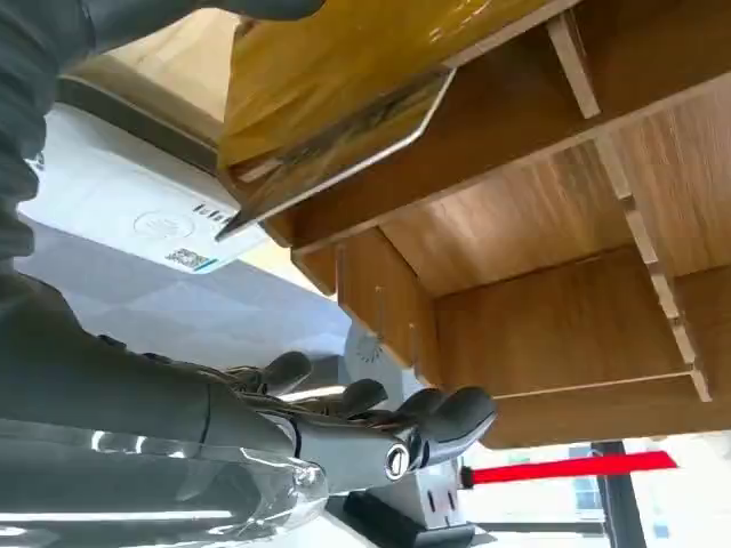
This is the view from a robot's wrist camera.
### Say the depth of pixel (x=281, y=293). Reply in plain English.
About 243.4 cm.

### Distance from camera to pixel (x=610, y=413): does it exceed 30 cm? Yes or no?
No

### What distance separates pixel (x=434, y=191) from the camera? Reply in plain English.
It's 13.8 cm away.

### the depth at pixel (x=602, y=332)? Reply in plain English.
Looks like 18.9 cm.

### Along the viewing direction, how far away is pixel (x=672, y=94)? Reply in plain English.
Estimated at 10.6 cm.

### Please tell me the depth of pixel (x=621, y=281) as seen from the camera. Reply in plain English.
Somewhere near 19.1 cm.

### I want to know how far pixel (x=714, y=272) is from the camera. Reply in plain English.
I'd estimate 19.5 cm.

